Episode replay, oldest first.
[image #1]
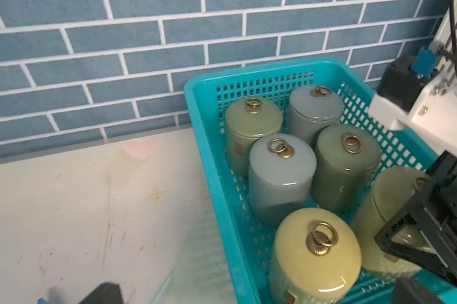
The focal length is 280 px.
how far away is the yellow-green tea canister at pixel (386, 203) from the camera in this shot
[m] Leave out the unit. 0.260
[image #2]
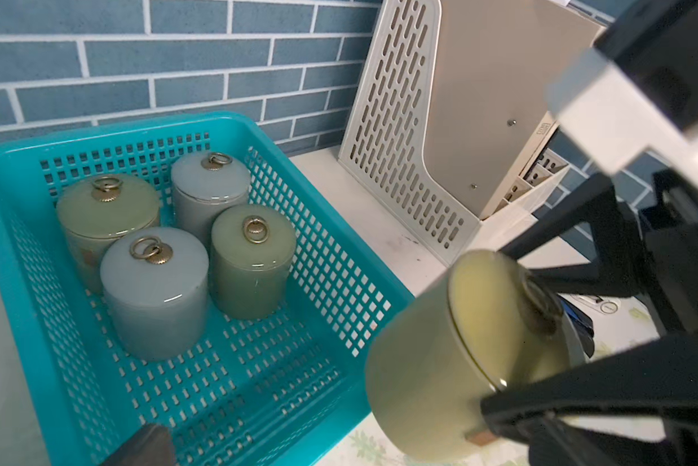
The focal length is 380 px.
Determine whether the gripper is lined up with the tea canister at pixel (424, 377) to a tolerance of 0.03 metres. No.
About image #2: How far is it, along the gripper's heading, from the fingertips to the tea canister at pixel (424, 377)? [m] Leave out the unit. 0.058
